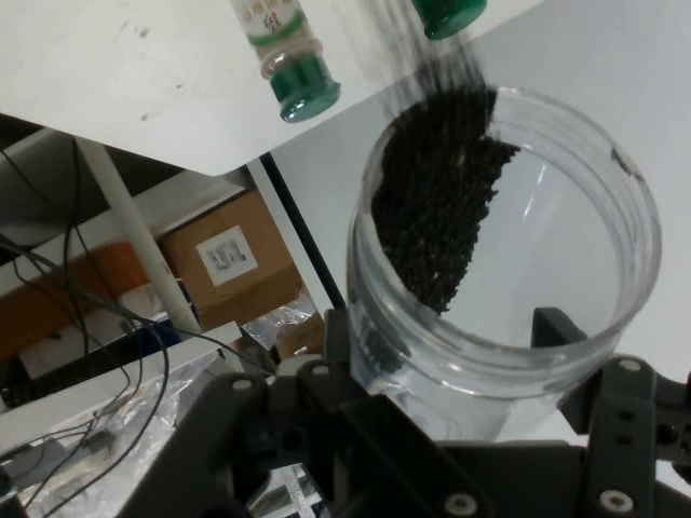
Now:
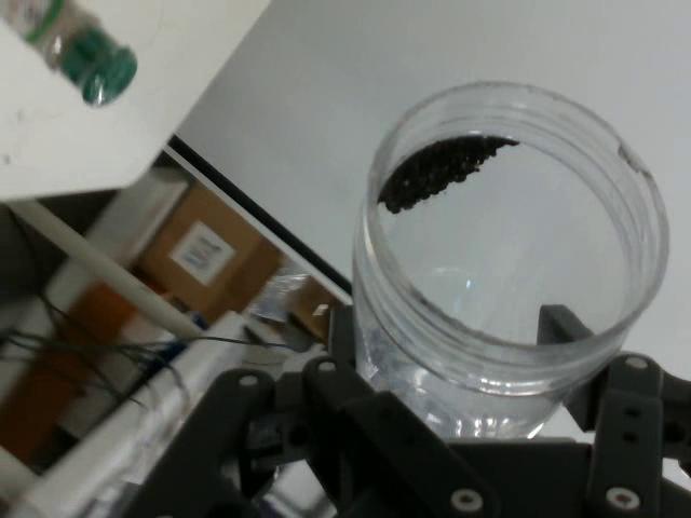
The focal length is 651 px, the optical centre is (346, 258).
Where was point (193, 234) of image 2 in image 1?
[227, 236]
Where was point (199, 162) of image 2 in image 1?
[277, 179]
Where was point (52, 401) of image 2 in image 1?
[27, 333]
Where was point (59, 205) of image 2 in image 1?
[121, 157]
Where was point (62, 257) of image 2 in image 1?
[103, 206]
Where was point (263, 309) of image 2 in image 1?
[256, 330]
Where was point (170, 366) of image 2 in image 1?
[166, 352]
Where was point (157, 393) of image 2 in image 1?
[143, 372]
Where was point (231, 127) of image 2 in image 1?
[313, 159]
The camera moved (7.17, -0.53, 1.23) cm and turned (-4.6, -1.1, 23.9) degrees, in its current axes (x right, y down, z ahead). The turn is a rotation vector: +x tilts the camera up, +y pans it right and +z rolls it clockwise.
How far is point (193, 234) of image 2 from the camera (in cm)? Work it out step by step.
Match in image 1: (227, 236)
Lens distortion: small
With the camera's turn undone = (227, 236) rotated by (4.6, 1.1, -23.9) degrees = (230, 233)
Parallax in x = 230 − 193 = 37 px
Pixels from centre = 230 − 346 = -116 px
Depth = (focal length × move right − pixels from centre × move ahead) ÷ parallax = (651 × 7.17 − (-116) × 1.23) ÷ 37 = (4667.67 − (-142.68)) ÷ 37 = 4810.35 ÷ 37 = 130.0 cm
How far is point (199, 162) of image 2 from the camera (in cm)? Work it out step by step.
Match in image 1: (277, 179)
Lens distortion: small
With the camera's turn undone = (277, 179) rotated by (4.6, 1.1, -23.9) degrees = (251, 160)
Parallax in x = 251 − 199 = 52 px
Pixels from centre = 251 − 346 = -95 px
Depth = (focal length × move right − pixels from centre × move ahead) ÷ parallax = (651 × 7.17 − (-95) × 1.23) ÷ 52 = (4667.67 − (-116.85)) ÷ 52 = 4784.52 ÷ 52 = 92.0 cm
